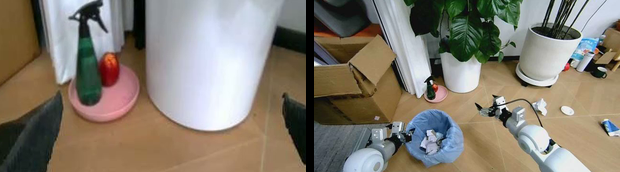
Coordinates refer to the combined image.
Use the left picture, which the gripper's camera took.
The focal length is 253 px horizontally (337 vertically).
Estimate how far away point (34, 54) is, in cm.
89.9
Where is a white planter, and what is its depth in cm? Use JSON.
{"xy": [215, 19], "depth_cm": 54.4}
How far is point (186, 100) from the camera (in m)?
0.666
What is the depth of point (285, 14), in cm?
97.1
